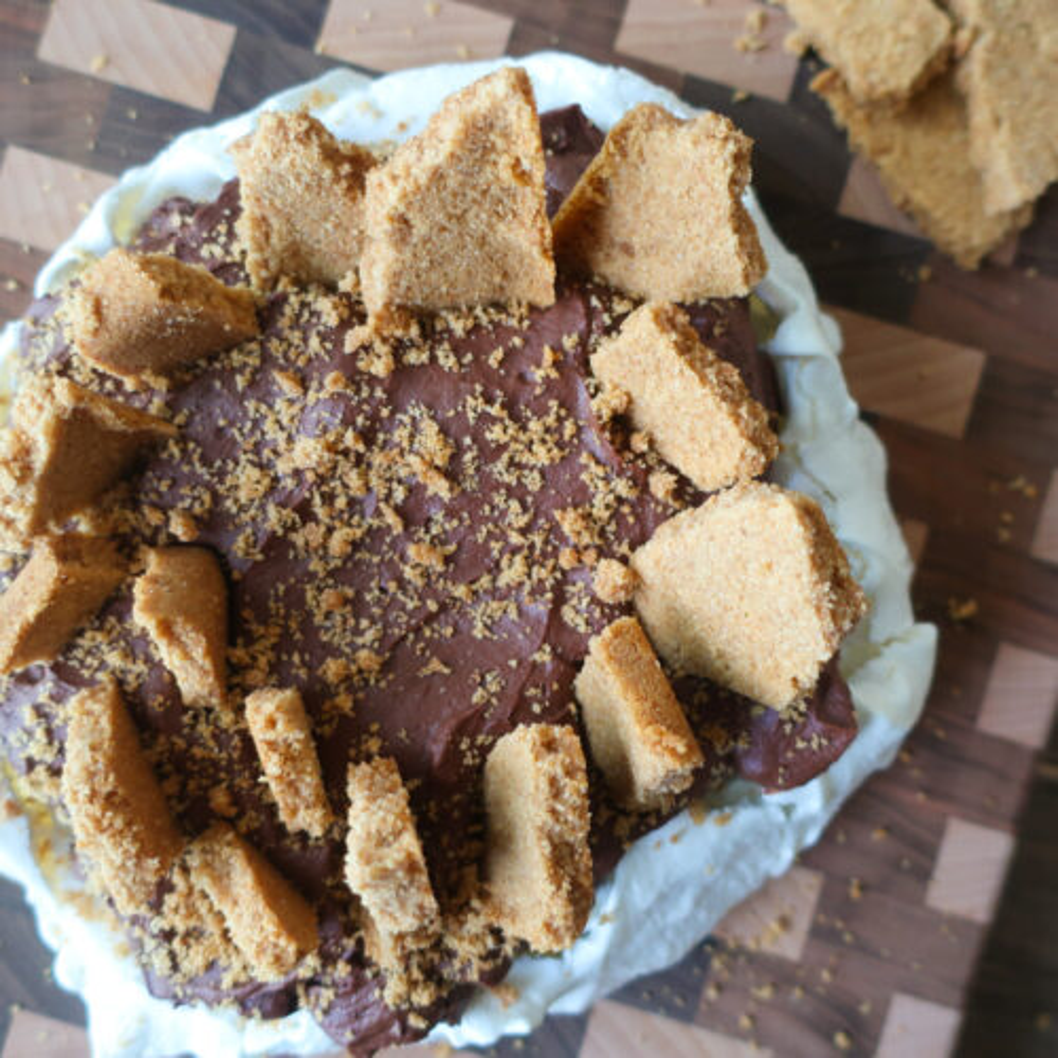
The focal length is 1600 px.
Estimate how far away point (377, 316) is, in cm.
36.8
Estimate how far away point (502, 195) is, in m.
0.345
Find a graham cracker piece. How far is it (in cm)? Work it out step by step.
Pixel: (464, 208)
Edges: (420, 307), (521, 70)
Apparent size = sqrt((521 - 420)^2 + (307 - 70)^2) = 258 px
True size ≈ 5.6 cm
Depth = focal length * true size / apparent size = 1600 * 5.6 / 258 = 34.7 cm
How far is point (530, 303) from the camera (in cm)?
37.6
